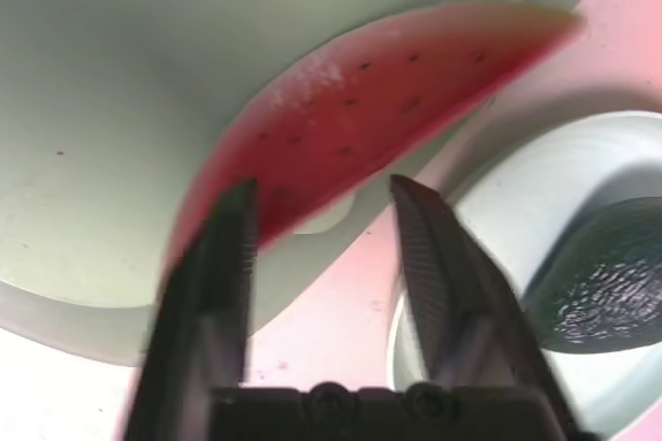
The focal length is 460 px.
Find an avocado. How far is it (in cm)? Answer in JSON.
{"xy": [594, 302], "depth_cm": 19.0}
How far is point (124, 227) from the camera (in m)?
0.173
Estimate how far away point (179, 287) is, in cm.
8.3
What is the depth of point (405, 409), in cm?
5.8
